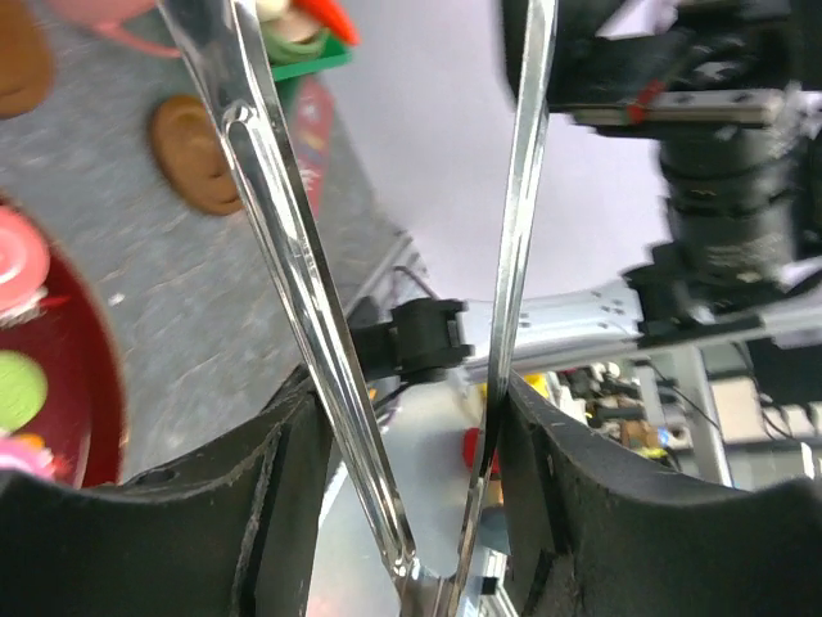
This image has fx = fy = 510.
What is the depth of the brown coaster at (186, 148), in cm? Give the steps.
Physical size ≈ 10.1 cm
Opposite edges: (167, 99), (212, 213)
Size in pixels = √((212 - 167)² + (213 - 99)²) = 123 px
Depth = focal length · physical size / size in pixels = 510 · 10.1 / 123 = 41.9 cm
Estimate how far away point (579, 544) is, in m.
0.07
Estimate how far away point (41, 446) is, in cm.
26.5
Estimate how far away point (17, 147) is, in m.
0.32
